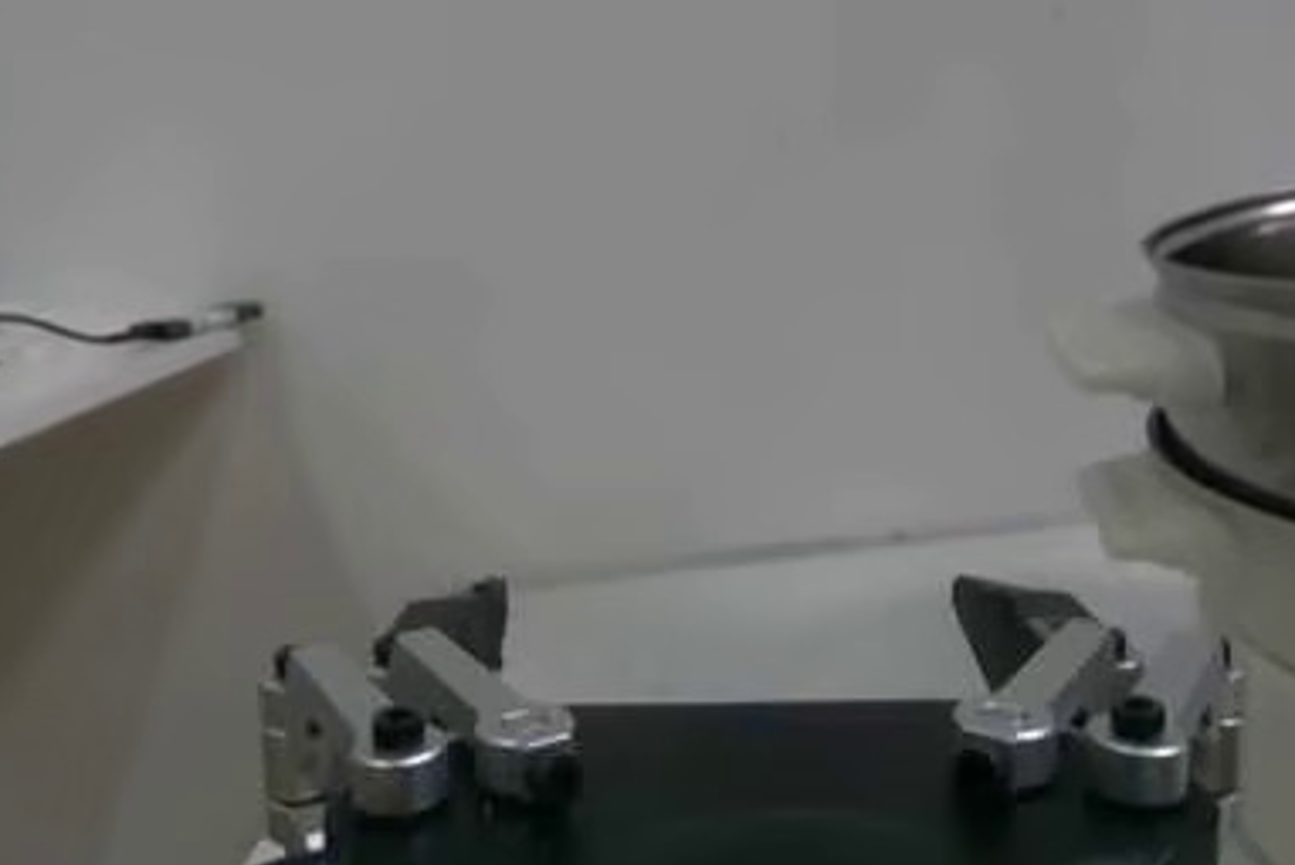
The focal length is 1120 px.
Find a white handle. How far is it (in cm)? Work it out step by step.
Pixel: (1127, 351)
Endpoints: (1056, 352), (1218, 352)
Size in pixels = 1218 - 1056 = 162 px
Real size: about 5.1 cm
Distance from the camera = focal length * real size / size in pixels = 1120 * 5.1 / 162 = 35.3 cm
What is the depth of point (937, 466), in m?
0.74
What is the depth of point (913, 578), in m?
0.68
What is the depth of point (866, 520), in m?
0.75
